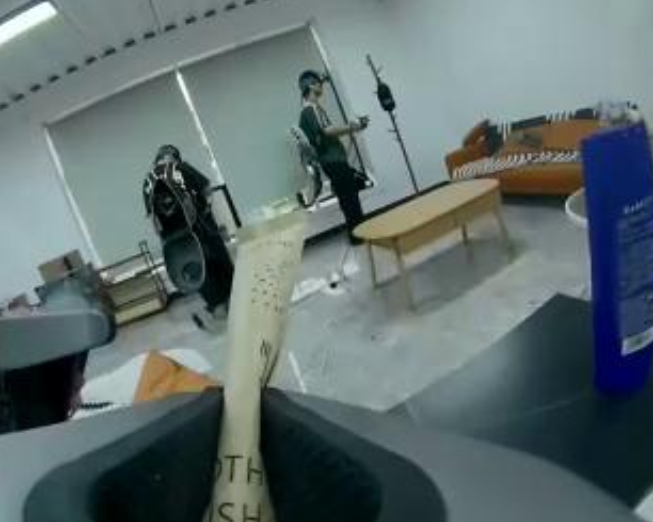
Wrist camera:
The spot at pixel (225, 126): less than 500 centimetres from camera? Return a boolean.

True

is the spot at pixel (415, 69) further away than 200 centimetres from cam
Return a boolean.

True

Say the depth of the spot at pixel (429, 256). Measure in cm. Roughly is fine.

Roughly 251 centimetres from the viewpoint.

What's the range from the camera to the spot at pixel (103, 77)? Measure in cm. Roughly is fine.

270 centimetres from the camera.

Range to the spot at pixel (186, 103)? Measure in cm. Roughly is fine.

About 324 centimetres from the camera.

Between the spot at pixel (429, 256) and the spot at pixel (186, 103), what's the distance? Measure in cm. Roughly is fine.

Estimated: 308 centimetres.

